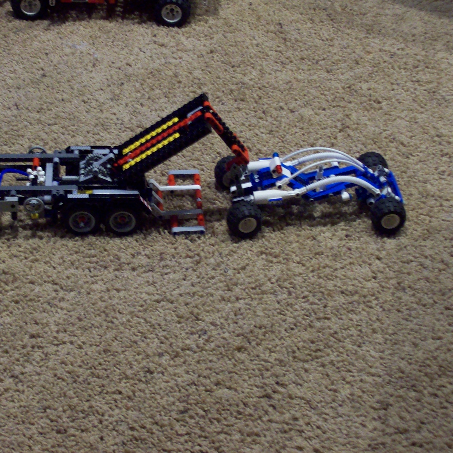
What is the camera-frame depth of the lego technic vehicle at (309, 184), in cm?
158.6
